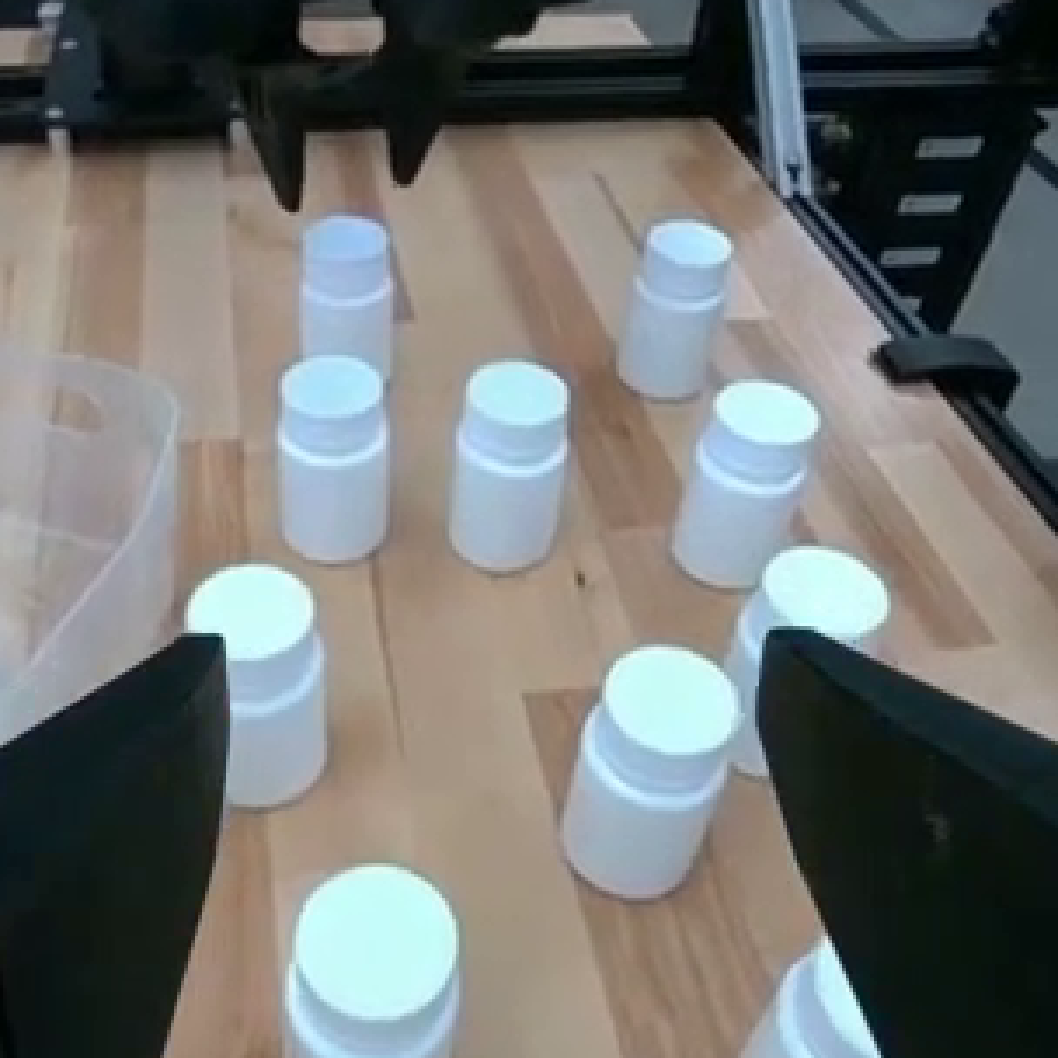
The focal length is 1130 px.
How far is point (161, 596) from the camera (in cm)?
39.5
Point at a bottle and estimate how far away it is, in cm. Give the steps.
Pixel: (509, 447)
Edges: (503, 570), (517, 362)
Span in the image = sqrt((517 - 503)^2 + (570 - 362)^2) = 208 px
Actual span: about 7.8 cm
Distance from the camera = focal length * actual span / span in the image = 1130 * 7.8 / 208 = 42.4 cm
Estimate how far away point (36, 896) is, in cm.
6.3
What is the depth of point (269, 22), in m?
0.365
